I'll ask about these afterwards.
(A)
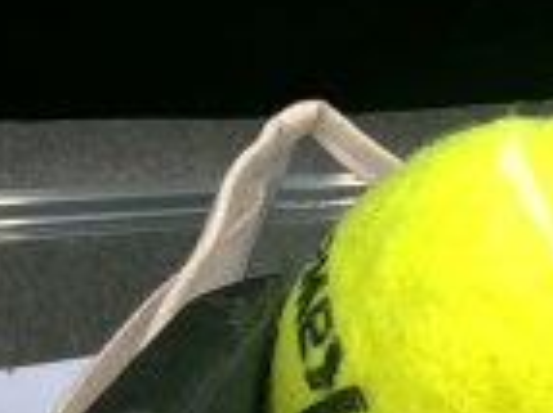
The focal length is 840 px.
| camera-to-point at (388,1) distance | 124.2 cm. |
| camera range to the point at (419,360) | 7.2 cm. |
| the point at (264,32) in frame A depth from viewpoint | 126.2 cm. |
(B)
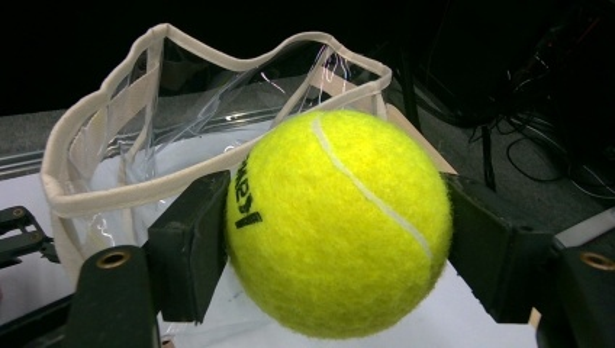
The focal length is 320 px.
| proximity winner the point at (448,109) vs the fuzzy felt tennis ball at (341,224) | The fuzzy felt tennis ball at (341,224). |
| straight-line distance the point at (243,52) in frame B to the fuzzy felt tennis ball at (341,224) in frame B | 132.2 cm. |
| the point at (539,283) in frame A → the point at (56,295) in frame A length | 124.9 cm. |
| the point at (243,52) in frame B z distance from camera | 126.6 cm. |
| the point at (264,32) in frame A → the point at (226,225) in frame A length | 109.3 cm. |
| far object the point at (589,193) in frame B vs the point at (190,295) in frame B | The point at (589,193) in frame B. |
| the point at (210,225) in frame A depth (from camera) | 19.2 cm. |
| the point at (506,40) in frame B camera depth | 122.7 cm. |
